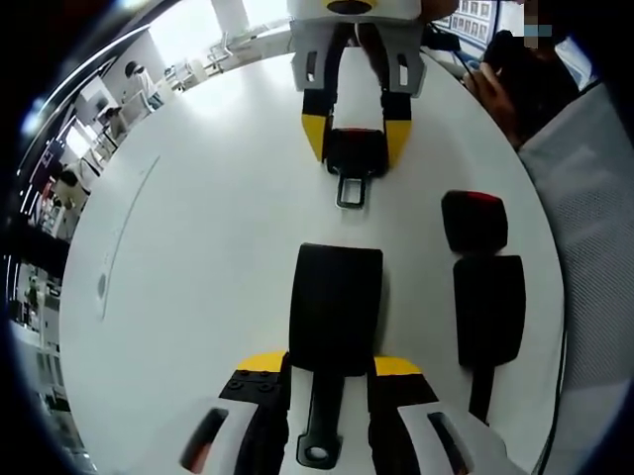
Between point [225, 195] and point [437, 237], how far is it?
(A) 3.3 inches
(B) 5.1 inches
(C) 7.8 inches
C
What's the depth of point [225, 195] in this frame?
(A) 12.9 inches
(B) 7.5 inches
B
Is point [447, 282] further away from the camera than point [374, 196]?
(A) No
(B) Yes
A
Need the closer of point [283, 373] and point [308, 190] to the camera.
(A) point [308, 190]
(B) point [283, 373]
B
